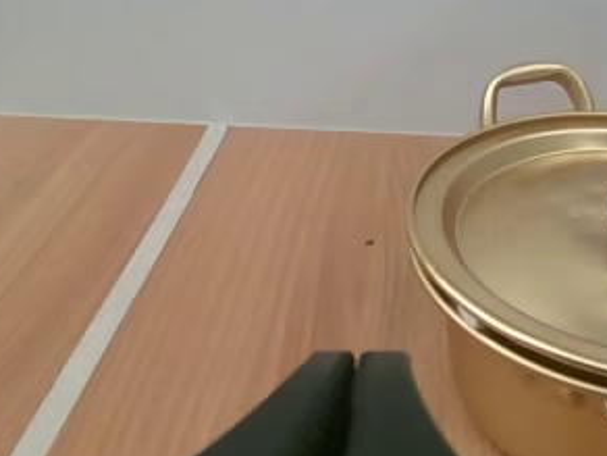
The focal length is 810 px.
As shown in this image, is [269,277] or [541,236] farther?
[269,277]

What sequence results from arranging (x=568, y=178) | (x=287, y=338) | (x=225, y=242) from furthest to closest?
(x=225, y=242)
(x=287, y=338)
(x=568, y=178)

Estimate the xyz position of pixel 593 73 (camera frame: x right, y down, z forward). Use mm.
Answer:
(168, -90, 449)

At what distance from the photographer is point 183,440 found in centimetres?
30.4

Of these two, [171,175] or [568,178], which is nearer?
[568,178]

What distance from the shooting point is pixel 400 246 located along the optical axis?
1.303 ft

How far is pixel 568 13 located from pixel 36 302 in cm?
30.7

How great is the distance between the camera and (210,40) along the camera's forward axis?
0.484 metres

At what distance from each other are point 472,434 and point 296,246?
14.4 centimetres

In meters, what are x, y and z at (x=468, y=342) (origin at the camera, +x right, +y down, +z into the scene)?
(0.054, 0.037, 0.260)

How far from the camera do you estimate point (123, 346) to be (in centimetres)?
35.0

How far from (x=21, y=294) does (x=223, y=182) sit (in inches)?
4.78

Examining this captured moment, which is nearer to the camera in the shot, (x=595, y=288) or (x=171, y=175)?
(x=595, y=288)

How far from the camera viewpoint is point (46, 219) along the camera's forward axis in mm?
436

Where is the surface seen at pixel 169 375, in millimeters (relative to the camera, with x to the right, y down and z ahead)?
(-51, 58, 333)

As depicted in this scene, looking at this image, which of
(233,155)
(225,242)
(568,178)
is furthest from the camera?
(233,155)

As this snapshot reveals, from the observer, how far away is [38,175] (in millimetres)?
475

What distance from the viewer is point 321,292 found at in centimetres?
37.1

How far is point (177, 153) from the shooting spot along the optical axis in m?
0.489

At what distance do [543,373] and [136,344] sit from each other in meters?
0.186

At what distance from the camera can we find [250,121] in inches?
20.08

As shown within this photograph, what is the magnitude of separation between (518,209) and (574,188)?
0.077 feet

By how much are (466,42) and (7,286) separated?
0.875 feet
